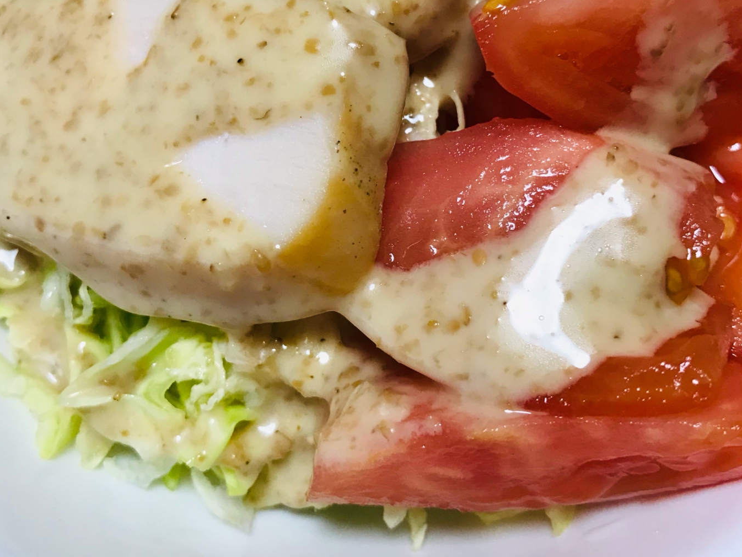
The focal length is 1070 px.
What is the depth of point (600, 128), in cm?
15.8
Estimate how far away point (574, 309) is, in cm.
14.6
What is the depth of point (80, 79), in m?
0.17
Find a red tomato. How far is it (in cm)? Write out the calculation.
Position in the image: (496, 188)
Endpoints: (387, 191), (711, 181)
Span in pixels = sqrt((711 - 387)**2 + (191 - 181)**2) = 324 px
Actual span ~ 4.7 cm
Depth = focal length * actual span / span in pixels = 1070 * 4.7 / 324 = 15.5 cm
